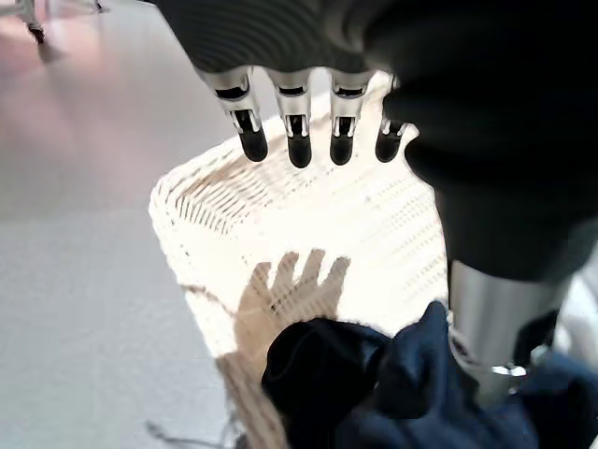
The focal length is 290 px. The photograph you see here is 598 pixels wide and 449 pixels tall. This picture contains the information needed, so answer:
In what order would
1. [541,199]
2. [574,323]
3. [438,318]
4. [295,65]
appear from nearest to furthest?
[541,199] < [295,65] < [438,318] < [574,323]

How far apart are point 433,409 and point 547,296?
6.5 cm

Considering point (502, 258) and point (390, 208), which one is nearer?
point (502, 258)

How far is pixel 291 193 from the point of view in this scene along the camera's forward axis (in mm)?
310

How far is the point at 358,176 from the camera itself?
0.324 meters

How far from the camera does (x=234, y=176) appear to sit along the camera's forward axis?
27.3 cm

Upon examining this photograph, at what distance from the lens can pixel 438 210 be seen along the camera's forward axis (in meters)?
0.069

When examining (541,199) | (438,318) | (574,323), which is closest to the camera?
(541,199)

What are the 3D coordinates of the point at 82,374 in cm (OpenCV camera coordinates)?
(-20.4, 12.2, 26.8)

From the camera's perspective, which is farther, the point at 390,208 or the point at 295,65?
the point at 390,208

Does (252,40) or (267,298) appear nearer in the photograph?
(252,40)

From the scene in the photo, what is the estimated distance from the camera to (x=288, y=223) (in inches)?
11.68

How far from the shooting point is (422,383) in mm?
120

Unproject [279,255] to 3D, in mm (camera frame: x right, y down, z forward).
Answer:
(-25, 14, 280)

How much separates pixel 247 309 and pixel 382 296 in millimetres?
119

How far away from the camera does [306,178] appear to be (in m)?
0.315

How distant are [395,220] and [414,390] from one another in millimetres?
206

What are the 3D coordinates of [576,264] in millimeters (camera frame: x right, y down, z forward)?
(59, 5, 64)

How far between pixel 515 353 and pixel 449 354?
4.0cm

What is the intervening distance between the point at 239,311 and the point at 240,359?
0.237 feet

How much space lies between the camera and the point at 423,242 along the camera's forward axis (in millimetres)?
287

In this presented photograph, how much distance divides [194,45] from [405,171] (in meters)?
0.287

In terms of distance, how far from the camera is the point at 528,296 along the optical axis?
7.2cm
